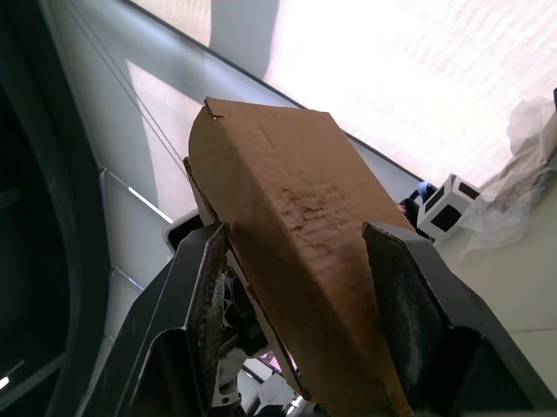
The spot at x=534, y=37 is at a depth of 644 millimetres.
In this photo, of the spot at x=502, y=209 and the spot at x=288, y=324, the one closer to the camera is the spot at x=288, y=324.
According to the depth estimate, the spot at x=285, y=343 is 99 millimetres from the camera.
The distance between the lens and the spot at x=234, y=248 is 112 millimetres.
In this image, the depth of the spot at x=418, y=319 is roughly 67 millimetres.
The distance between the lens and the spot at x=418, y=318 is 67 millimetres.
